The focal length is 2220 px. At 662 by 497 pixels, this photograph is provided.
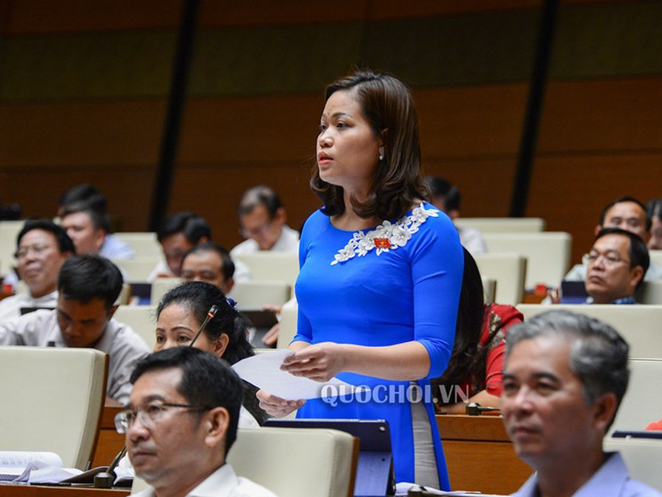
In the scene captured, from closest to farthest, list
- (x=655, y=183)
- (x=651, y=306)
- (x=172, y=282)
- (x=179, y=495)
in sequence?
(x=179, y=495) → (x=651, y=306) → (x=172, y=282) → (x=655, y=183)

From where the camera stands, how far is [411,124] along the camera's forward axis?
13.6 feet

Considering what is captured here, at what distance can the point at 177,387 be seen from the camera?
3695mm

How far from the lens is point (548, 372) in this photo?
2980mm

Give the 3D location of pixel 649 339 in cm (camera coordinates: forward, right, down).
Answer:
(665, 95, 27)

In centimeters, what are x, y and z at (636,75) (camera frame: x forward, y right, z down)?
(1340, 184, -105)

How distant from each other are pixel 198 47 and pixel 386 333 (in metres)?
11.7

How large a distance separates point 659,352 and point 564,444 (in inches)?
147

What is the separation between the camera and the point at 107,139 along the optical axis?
1580 centimetres

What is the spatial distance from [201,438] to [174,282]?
18.6ft

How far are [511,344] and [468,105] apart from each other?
436 inches

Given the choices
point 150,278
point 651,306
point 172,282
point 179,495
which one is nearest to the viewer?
point 179,495

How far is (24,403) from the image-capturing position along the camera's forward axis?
572cm

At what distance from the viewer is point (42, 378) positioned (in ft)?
18.7

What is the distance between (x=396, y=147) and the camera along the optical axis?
13.4 ft

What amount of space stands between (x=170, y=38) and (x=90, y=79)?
72 cm

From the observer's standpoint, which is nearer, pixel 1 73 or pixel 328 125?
pixel 328 125

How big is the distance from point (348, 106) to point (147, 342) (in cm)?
387

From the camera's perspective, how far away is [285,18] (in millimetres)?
15148

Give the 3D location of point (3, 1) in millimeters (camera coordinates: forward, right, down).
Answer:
(16313, -2409, -1812)

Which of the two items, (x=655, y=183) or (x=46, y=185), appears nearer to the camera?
(x=655, y=183)

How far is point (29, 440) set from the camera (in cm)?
563
